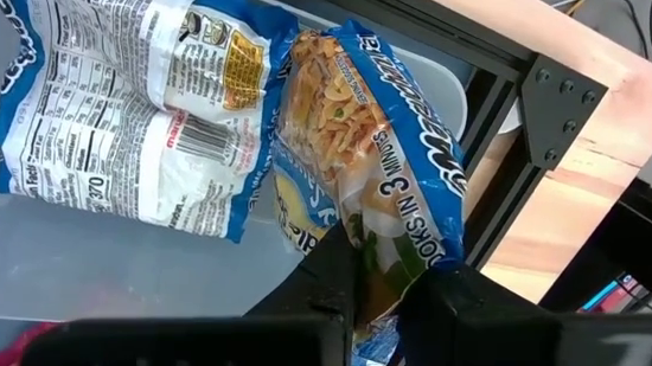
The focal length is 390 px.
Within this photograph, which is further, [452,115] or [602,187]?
[602,187]

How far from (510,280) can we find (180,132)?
291mm

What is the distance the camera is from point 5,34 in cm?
17.6

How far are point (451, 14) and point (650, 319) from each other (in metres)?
0.185

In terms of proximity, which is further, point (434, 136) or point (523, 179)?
point (523, 179)

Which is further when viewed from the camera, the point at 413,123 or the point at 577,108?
the point at 577,108

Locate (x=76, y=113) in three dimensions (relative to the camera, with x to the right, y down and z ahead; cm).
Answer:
(-10.5, -2.9, 16.7)

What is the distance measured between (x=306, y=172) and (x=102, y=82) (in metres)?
0.099

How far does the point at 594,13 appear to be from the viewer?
118.3cm

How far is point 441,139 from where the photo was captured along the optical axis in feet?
0.322

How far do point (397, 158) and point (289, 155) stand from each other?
0.217 ft

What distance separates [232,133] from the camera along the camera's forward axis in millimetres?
180

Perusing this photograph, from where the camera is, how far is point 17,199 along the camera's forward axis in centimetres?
21.4

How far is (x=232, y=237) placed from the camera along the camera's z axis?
0.217 meters

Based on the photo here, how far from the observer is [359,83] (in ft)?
0.374

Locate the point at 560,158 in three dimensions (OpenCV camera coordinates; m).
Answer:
(0.154, -0.016, 0.246)

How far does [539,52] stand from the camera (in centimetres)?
22.8

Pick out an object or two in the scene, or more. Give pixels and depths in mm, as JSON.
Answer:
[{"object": "crinkly blue-and-yellow noodle packet", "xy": [369, 164], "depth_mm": 96}]
